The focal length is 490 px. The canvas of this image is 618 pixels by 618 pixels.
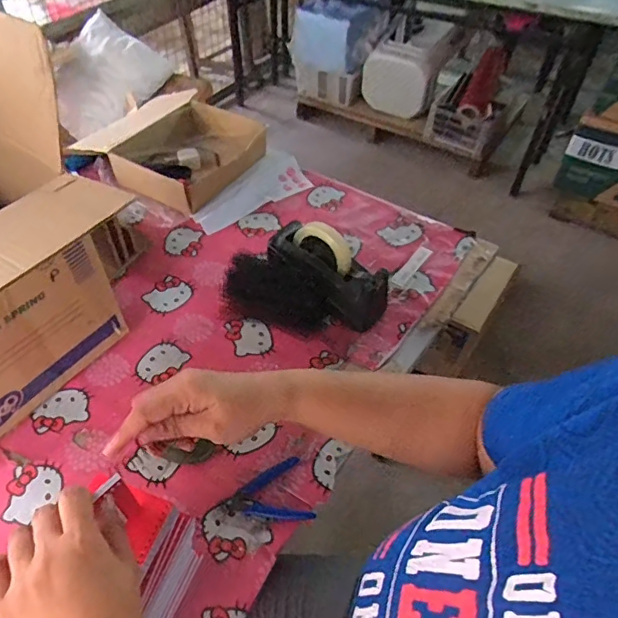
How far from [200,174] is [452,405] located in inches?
31.16

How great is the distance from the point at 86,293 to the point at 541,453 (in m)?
0.585

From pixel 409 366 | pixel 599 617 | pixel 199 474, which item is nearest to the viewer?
pixel 599 617

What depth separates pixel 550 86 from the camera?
7.919 ft

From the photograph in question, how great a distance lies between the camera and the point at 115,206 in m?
0.474

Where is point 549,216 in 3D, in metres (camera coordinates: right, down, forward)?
(0.951, -0.360, 2.116)

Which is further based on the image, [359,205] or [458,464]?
[359,205]

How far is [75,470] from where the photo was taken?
2.024 feet

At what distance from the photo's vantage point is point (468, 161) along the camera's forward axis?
90.06 inches

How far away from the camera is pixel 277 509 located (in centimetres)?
60.2

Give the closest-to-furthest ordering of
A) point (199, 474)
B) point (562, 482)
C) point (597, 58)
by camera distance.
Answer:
point (562, 482), point (199, 474), point (597, 58)

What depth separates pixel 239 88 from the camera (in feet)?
8.894

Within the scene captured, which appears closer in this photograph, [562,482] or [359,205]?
[562,482]

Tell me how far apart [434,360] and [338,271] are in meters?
0.645

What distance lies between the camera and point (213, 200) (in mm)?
1003

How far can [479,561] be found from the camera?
274 millimetres

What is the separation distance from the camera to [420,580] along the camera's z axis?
291mm

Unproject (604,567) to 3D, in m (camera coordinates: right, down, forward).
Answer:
(0.132, 0.117, 0.224)

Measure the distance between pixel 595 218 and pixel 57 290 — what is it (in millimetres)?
2039

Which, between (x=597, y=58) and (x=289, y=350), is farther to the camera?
(x=597, y=58)

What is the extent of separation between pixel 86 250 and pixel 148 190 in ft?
1.287

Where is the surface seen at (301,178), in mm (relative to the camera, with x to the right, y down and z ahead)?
(-18, -268, 1067)

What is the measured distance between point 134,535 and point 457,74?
2.636 meters
